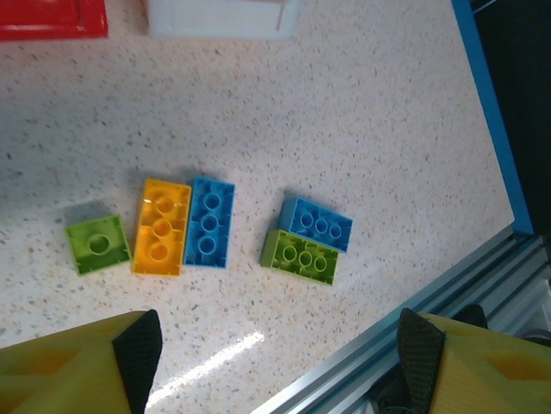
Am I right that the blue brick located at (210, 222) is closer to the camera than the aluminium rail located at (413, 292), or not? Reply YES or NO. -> YES.
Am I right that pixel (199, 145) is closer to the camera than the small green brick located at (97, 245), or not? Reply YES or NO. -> NO.
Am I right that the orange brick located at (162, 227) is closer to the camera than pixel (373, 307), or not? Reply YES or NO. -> YES.
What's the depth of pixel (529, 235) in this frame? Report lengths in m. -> It's about 0.529m away.
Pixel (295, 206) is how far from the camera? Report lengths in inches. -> That's 11.0in.
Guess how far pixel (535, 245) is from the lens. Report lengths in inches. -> The camera is 20.4in from pixel (535, 245).
